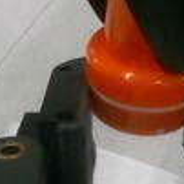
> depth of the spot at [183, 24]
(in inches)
2.7
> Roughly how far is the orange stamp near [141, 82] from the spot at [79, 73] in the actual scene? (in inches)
0.8
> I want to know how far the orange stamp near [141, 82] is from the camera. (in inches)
3.3
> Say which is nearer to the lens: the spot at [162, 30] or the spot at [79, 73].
spot at [162, 30]
